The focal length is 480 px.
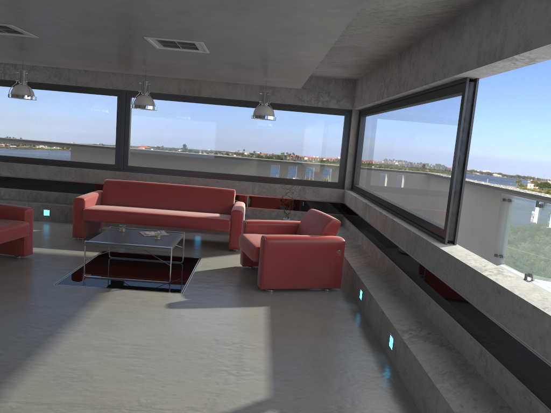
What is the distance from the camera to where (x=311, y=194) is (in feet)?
29.5

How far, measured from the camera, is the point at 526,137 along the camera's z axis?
58.3ft

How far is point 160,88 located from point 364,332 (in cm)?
601

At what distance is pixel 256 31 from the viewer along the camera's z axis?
3.90m

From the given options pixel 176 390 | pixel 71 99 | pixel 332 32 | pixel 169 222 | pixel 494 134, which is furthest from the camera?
pixel 494 134

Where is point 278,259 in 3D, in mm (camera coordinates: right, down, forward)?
(41, 618, 5568)

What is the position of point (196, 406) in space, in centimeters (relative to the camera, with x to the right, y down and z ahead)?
(-52, 132, 314)

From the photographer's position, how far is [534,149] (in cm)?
1768

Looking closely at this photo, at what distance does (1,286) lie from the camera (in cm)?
509

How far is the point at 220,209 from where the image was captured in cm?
810

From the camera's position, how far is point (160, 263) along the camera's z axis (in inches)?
256

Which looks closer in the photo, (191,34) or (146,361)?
(146,361)

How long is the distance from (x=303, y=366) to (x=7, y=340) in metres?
2.40

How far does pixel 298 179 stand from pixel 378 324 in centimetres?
487

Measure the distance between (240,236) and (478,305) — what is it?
3526mm

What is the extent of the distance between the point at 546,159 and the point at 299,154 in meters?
12.7

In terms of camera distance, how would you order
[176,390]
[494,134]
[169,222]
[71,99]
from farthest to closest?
1. [494,134]
2. [71,99]
3. [169,222]
4. [176,390]

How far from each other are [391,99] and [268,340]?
3820mm

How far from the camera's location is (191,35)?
14.0 ft

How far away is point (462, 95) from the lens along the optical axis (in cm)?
428

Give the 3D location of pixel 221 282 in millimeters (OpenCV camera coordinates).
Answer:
(-663, 934, 5854)

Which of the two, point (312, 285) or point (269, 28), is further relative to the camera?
point (312, 285)

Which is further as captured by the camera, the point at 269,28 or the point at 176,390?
the point at 269,28
